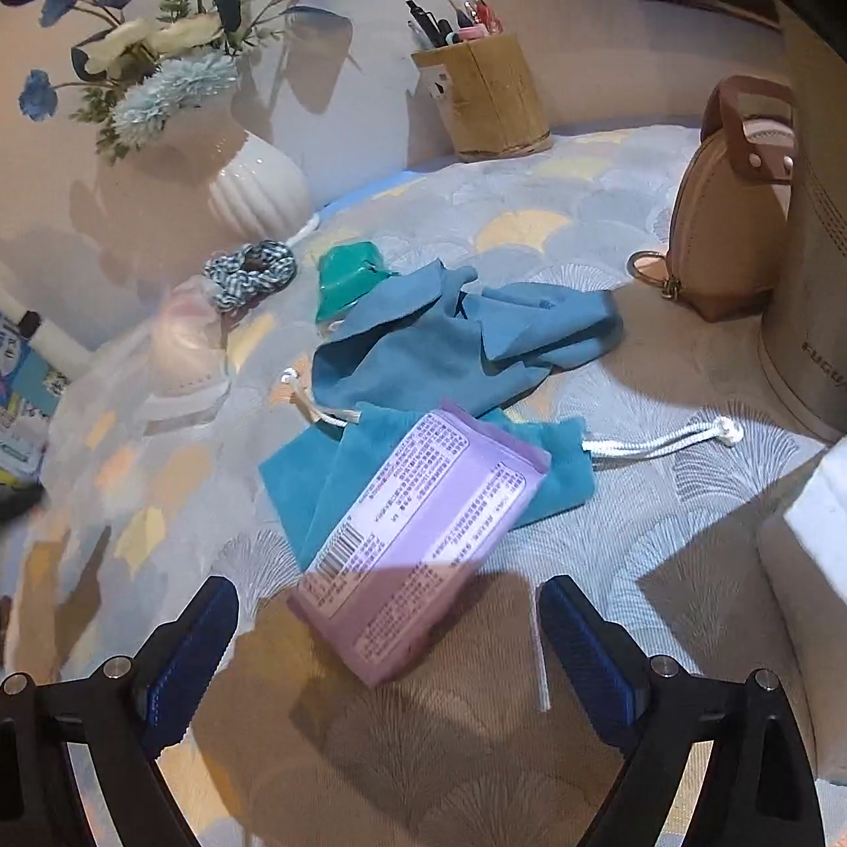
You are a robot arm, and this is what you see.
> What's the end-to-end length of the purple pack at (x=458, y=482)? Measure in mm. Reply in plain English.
The object referred to as the purple pack at (x=458, y=482) is roughly 79 millimeters long.
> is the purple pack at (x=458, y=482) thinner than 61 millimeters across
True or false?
True.
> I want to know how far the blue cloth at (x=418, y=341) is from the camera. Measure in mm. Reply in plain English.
In this image, the depth of the blue cloth at (x=418, y=341) is roughly 148 millimeters.
